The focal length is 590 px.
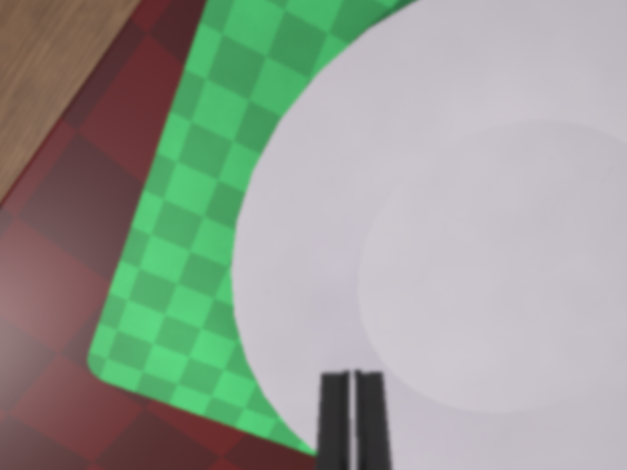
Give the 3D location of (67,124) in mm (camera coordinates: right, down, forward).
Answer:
(-91, -40, 235)

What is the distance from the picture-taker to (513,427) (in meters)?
0.269

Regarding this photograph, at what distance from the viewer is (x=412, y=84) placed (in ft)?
0.690

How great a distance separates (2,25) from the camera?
111.9 cm

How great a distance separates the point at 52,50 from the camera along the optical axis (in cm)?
112.9

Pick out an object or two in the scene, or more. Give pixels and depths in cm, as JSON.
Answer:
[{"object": "plate", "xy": [536, 229], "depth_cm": 23.5}]

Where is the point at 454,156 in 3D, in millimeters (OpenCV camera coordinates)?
(55, -29, 227)

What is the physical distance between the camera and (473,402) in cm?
26.7

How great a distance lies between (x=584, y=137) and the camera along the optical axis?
22.2 centimetres

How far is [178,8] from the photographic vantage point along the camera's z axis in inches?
8.63

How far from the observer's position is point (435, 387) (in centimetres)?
26.5
